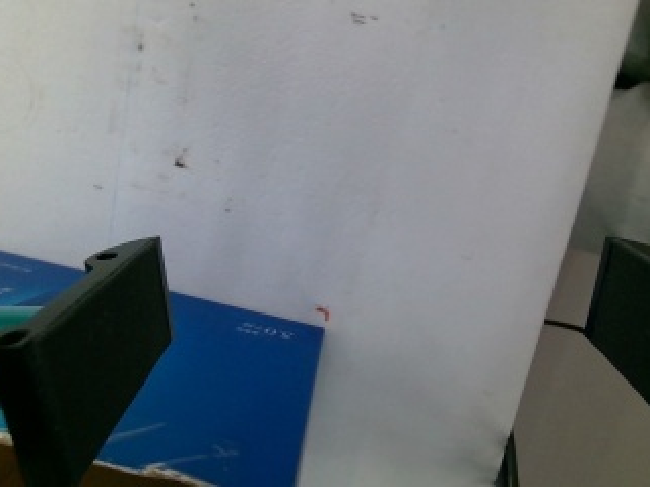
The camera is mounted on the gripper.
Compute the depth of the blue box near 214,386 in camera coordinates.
7.9 inches
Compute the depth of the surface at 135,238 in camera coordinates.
11.7 inches
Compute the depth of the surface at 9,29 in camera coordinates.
11.1 inches
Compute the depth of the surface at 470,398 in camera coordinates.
11.8 inches
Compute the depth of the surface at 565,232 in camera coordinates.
10.9 inches
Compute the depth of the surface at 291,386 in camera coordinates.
8.5 inches
